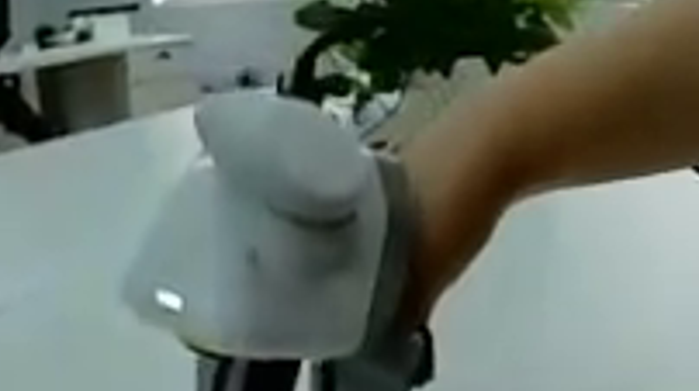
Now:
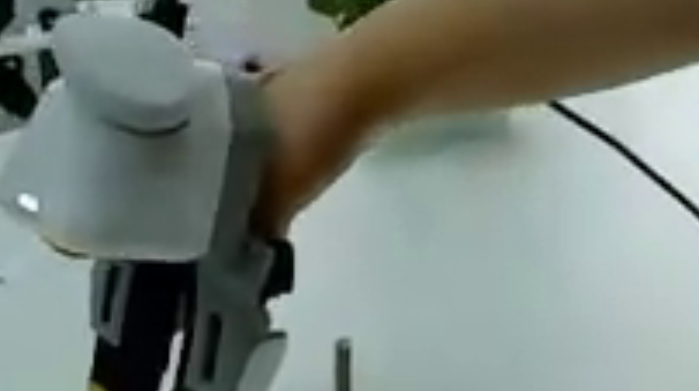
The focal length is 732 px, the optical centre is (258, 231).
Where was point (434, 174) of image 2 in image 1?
hidden
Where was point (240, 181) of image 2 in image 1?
moved
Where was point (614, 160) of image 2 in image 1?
hidden
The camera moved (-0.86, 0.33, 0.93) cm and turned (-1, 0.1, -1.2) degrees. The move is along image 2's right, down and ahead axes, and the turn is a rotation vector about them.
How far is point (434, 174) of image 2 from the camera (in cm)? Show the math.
In image 1: hidden, so can't triangulate
Estimated depth ≈ 83.7 cm
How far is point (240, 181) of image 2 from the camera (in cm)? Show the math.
In image 1: it moved, so can't triangulate
Estimated depth ≈ 24.4 cm
